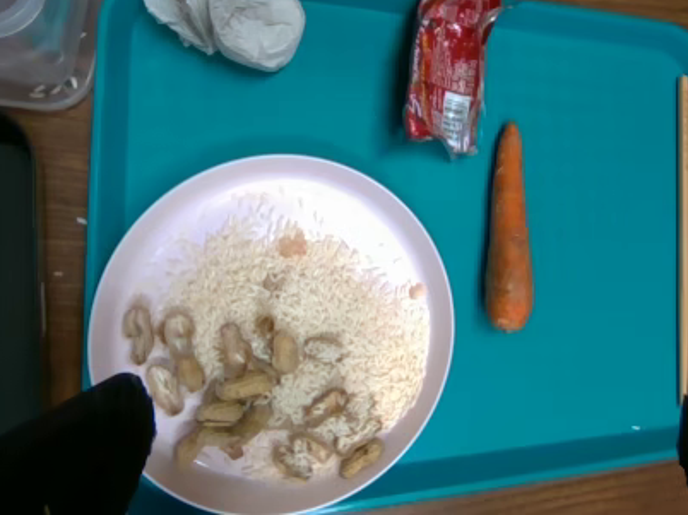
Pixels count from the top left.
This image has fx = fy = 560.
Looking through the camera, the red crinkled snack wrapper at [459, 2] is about 0.34 m away.
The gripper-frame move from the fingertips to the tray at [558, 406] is 0.09 m right, 0.20 m down and 0.20 m forward.
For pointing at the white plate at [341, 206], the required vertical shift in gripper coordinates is down.
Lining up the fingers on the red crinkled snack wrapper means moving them 0.03 m right and 0.04 m up.
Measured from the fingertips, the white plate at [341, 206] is 0.23 m away.
